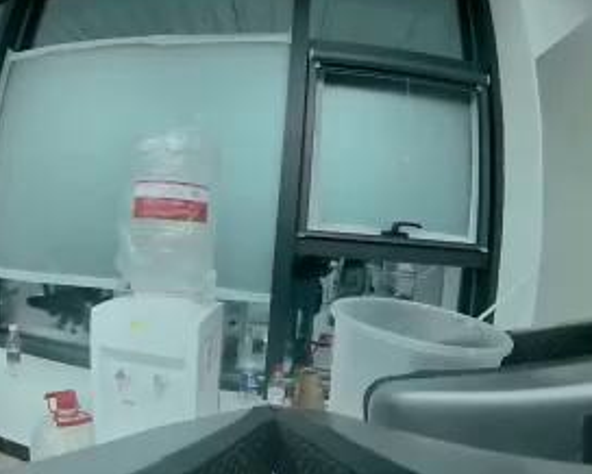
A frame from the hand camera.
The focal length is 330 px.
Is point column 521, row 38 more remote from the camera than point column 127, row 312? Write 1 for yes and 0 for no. 1
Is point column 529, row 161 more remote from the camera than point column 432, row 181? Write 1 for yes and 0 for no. 0
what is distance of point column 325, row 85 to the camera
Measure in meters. Its depth is about 1.40 metres.
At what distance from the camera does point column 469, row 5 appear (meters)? I'd say 1.47 metres.
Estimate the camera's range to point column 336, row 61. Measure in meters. It's about 1.33 metres away.
